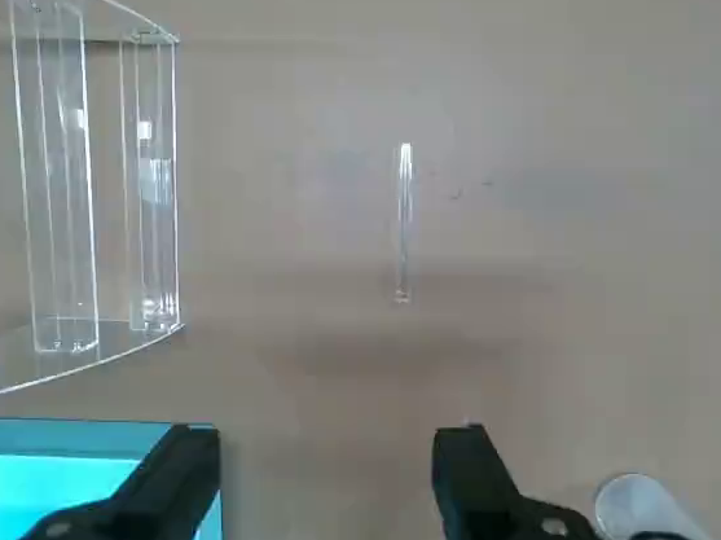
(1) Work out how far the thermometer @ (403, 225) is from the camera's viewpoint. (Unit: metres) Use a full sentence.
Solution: From where the picture was taken, the thermometer @ (403, 225) is about 0.554 metres away.
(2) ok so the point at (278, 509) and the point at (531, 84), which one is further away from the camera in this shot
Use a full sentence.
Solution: Of the pair the point at (278, 509) and the point at (531, 84), the one farther out is the point at (278, 509).
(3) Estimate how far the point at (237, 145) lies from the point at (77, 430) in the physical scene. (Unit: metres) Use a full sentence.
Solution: A straight line from the point at (77, 430) to the point at (237, 145) would be 0.382 metres long.
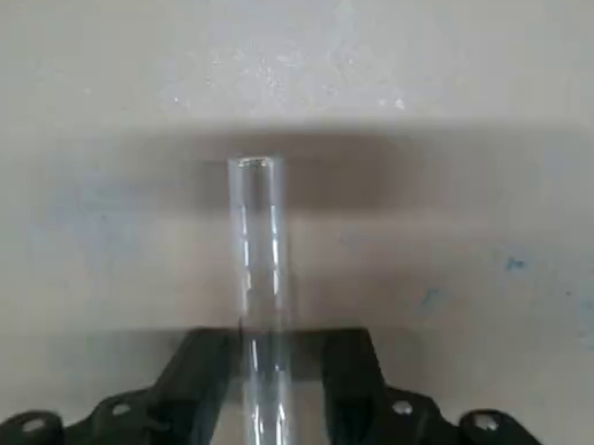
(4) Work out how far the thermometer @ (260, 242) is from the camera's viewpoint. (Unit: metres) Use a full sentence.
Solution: From where the picture was taken, the thermometer @ (260, 242) is about 0.158 metres away.
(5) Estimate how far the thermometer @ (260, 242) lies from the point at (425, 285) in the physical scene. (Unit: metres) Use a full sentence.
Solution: A straight line from the point at (425, 285) to the thermometer @ (260, 242) would be 0.061 metres long.
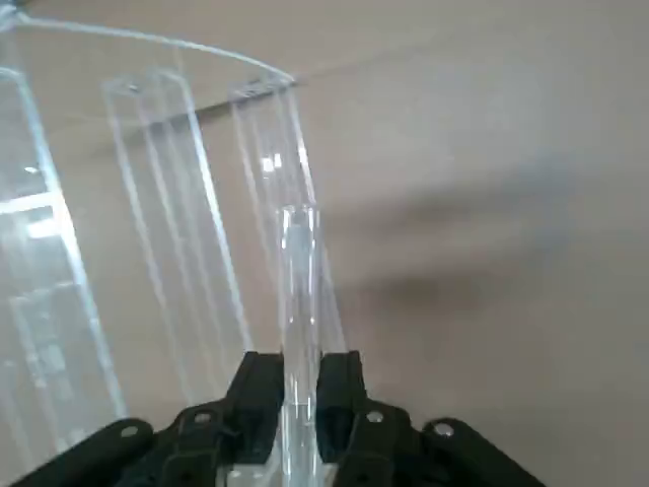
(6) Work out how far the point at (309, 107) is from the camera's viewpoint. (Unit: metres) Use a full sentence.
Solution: From where the picture was taken, the point at (309, 107) is about 0.343 metres away.
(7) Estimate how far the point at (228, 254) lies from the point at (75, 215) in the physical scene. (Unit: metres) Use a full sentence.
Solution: A straight line from the point at (75, 215) to the point at (228, 254) would be 0.187 metres long.
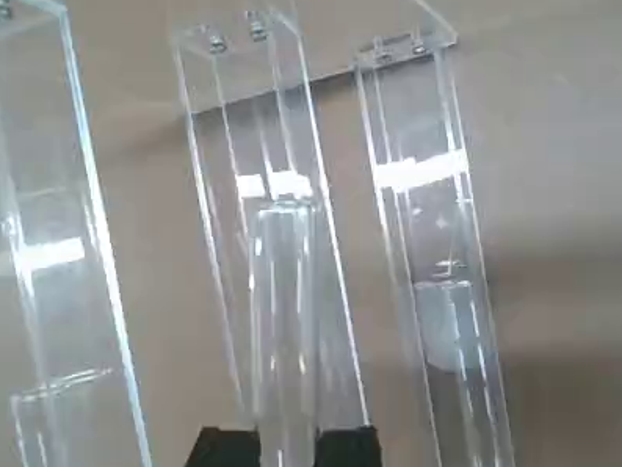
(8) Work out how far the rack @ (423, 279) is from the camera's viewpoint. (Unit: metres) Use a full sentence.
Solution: From where the picture was taken, the rack @ (423, 279) is about 0.331 metres away.
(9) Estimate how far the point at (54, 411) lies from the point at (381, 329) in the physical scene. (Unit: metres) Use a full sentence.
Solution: A straight line from the point at (381, 329) to the point at (54, 411) would be 0.248 metres long.
